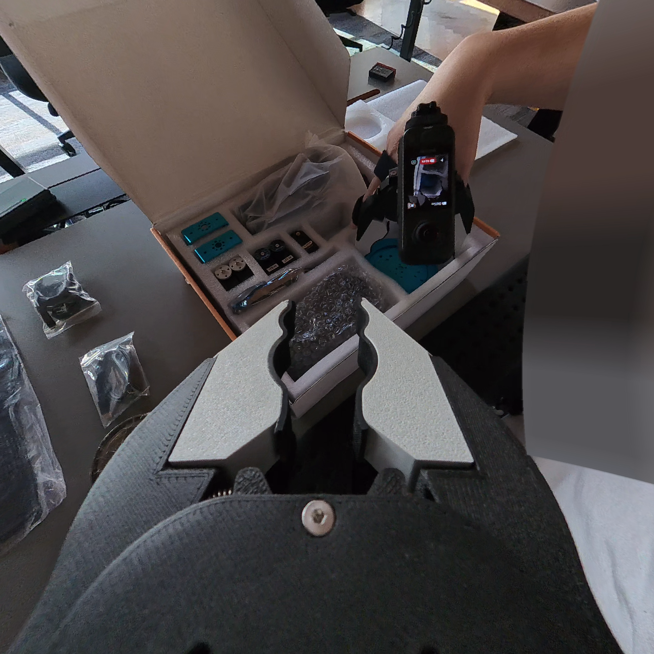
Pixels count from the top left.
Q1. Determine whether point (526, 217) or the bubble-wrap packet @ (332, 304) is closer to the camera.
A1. The bubble-wrap packet @ (332, 304) is closest.

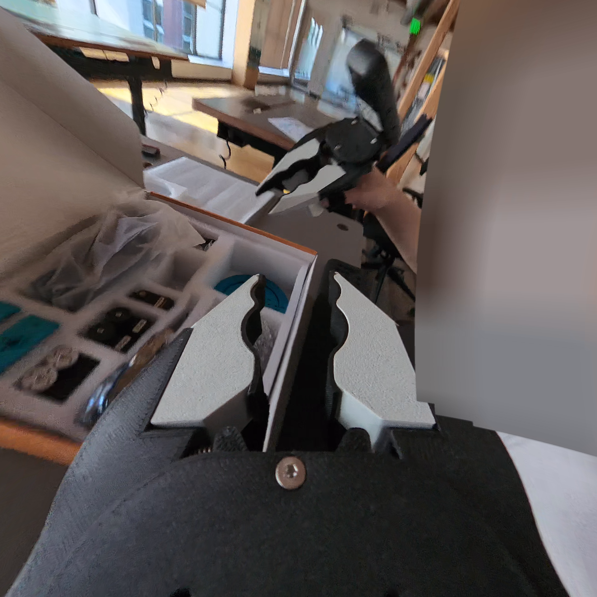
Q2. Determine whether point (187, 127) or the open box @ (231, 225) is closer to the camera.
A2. The open box @ (231, 225) is closest.

